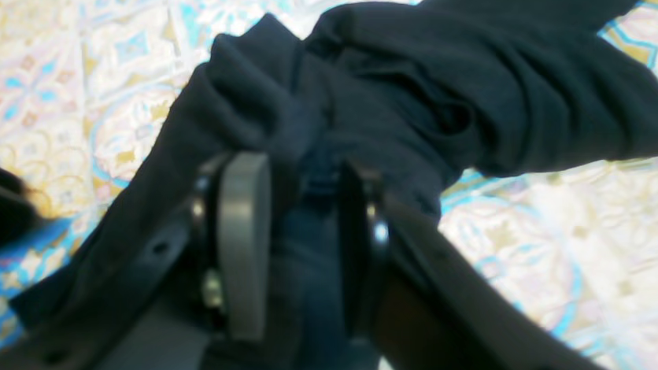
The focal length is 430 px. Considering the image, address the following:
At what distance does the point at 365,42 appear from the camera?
0.25 m

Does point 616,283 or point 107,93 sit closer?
point 616,283

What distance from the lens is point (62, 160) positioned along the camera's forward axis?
28.9 centimetres

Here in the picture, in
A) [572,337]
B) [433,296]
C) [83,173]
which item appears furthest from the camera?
[83,173]

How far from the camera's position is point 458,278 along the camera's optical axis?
0.244 feet

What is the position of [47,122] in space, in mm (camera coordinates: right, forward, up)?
(-208, 305, 46)

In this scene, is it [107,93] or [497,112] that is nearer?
[497,112]

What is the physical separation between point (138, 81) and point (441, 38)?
21.3 centimetres

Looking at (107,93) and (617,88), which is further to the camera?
(107,93)

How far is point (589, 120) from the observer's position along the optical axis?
24.5cm

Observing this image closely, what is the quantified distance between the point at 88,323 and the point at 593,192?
10.29 inches

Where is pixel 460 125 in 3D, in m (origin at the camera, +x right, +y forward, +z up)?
(0.070, 0.241, 0.032)

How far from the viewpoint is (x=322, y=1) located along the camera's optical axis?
1.084 feet

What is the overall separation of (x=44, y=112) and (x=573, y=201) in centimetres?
35.7

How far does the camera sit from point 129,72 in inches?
12.53

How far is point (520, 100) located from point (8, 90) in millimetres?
365

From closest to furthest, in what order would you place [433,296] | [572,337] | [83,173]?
[433,296]
[572,337]
[83,173]

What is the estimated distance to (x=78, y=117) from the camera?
305mm

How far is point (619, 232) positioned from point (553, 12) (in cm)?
14.0

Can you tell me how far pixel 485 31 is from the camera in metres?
0.26

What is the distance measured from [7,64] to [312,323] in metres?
0.33

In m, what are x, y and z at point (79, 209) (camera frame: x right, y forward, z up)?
(-0.165, 0.272, -0.016)

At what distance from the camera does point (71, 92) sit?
1.034 feet
